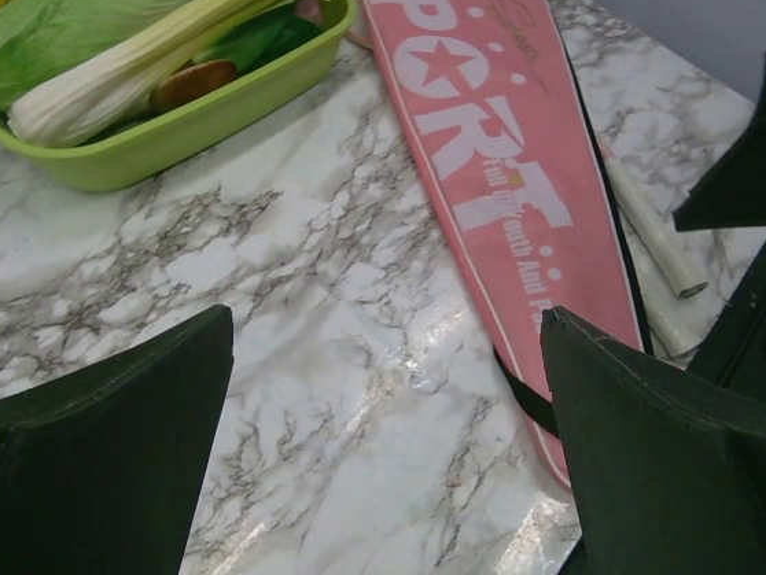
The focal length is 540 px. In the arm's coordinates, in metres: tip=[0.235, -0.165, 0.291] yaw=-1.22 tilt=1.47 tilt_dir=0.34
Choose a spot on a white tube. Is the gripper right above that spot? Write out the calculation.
White tube: pixel (685, 279)
Going straight down, the gripper lands at: (340, 495)
Gap right in the image: about 0.307 m
Gap up in the image: about 0.190 m
Image right, in the arm's axes = (cos(yaw), sin(yaw)) = (cos(-1.22), sin(-1.22)) = (0.344, -0.939)
Image up, in the arm's axes = (-sin(yaw), cos(yaw)) = (0.939, 0.344)
Move = gap right * image right + gap up * image up = 0.307 * (0.344, -0.939) + 0.190 * (0.939, 0.344) = (0.284, -0.223) m
Target = tip + move = (0.235, -0.165) + (0.284, -0.223) = (0.519, -0.388) m
Distance to move = sqrt(0.284^2 + (-0.223)^2) = 0.361 m
Lined up (within 0.02 m)? 0.361 >= 0.02, so no
